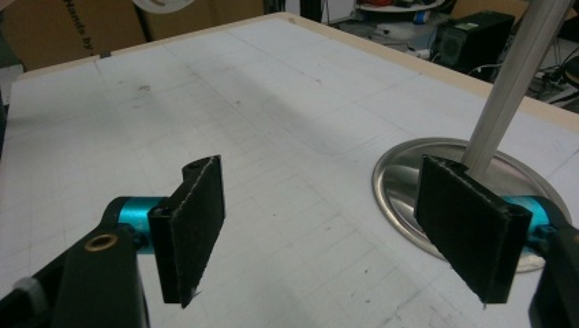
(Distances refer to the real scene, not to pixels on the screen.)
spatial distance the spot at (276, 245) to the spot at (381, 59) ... 36.7 centimetres
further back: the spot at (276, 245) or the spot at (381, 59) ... the spot at (381, 59)
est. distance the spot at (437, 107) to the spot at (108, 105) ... 42.2 centimetres
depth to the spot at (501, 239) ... 6.6 centimetres
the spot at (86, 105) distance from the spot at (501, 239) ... 47.5 centimetres
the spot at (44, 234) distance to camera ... 23.9 centimetres
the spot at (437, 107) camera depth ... 35.0 centimetres
